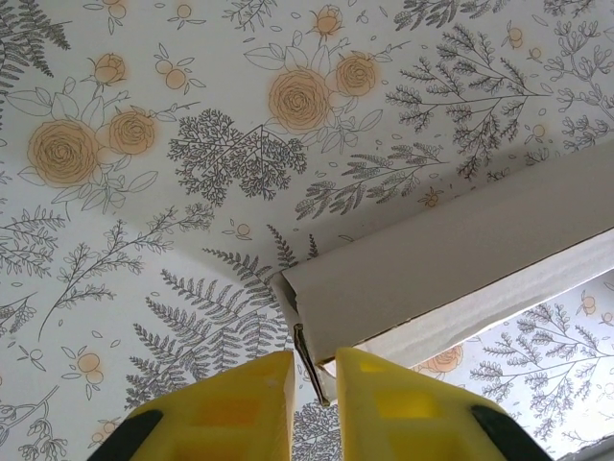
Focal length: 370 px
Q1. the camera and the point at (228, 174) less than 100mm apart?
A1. nope

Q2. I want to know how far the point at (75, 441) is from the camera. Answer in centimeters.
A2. 23.0cm

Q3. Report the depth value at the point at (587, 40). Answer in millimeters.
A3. 269mm

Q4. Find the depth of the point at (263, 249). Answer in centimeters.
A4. 24.2cm

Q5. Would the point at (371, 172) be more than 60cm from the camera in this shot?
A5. nope

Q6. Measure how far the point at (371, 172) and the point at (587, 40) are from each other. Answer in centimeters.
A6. 18.9cm

